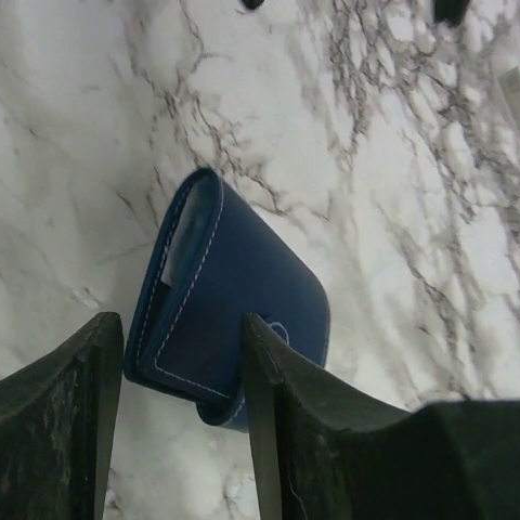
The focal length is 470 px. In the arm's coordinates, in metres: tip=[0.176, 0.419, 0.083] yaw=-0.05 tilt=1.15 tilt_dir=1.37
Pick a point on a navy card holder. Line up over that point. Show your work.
Navy card holder: pixel (222, 304)
Spot straight below the gripper: (177, 323)
Offset right in the image ≈ 0.018 m
Offset up in the image ≈ 0.008 m
Image right, in the arm's axes = (cos(yaw), sin(yaw)) = (cos(-0.05), sin(-0.05)) = (0.999, -0.050)
Image up, in the arm's axes = (-sin(yaw), cos(yaw)) = (0.050, 0.999)
Move = offset right × image right + offset up × image up = 0.018 × (0.999, -0.050) + 0.008 × (0.050, 0.999) = (0.018, 0.007) m
Goal = tip + move = (0.176, 0.419) + (0.018, 0.007) = (0.194, 0.426) m
Distance to move = √(0.018² + 0.007²) = 0.019 m
Already lined up (within 0.02 m)? 0.019 < 0.02, so yes
